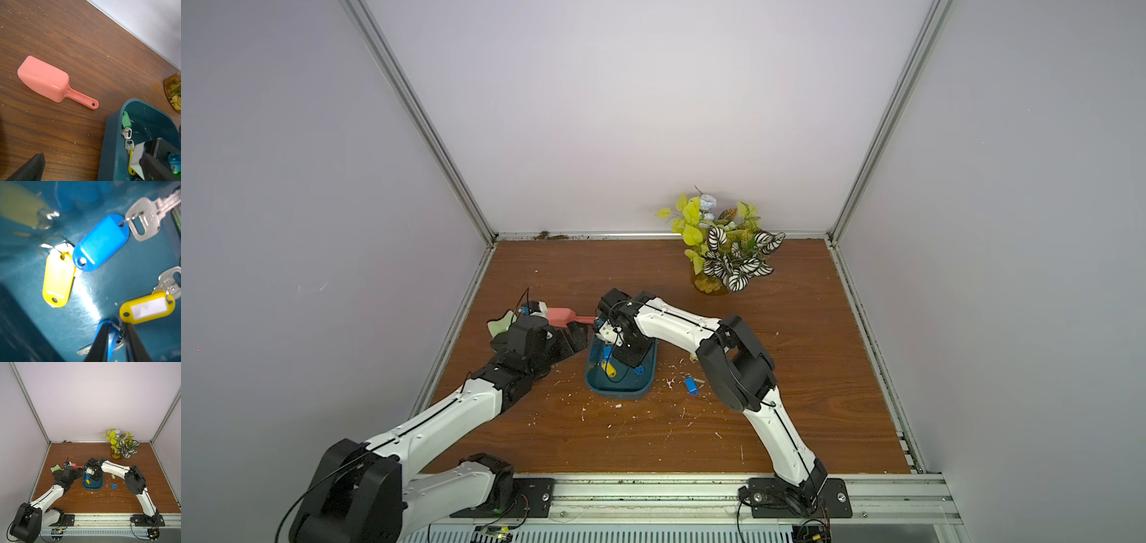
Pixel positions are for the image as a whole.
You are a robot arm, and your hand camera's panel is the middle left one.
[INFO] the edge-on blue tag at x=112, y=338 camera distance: 8.4 cm.
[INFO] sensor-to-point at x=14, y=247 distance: 9.0 cm.
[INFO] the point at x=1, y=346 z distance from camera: 10.9 cm.
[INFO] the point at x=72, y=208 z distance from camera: 7.9 cm.
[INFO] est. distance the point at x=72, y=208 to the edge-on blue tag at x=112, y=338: 10.1 cm.
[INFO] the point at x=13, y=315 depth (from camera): 11.0 cm.
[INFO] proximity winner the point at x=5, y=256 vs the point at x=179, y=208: The point at x=179, y=208.
